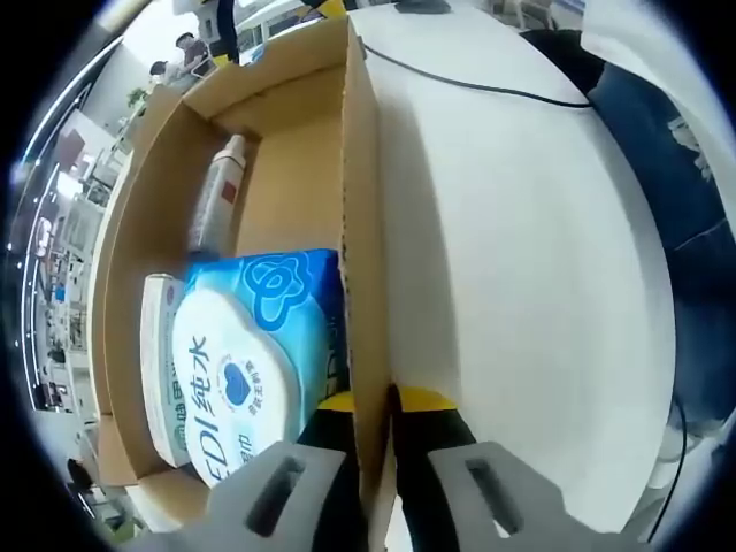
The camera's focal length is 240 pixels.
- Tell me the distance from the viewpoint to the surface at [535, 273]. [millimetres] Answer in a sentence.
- The z-distance from the camera to the surface at [535, 273] is 122mm.
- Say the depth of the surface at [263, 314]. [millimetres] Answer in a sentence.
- In camera coordinates, the surface at [263, 314] has a depth of 87mm.
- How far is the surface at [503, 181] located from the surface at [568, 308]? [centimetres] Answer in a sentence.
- A straight line from the surface at [503, 181] to the surface at [568, 308] would be 9.1cm long.
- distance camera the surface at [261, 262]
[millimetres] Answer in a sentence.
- The depth of the surface at [261, 262] is 97mm.
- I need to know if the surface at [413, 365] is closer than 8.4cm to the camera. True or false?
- False
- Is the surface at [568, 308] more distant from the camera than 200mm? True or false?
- False
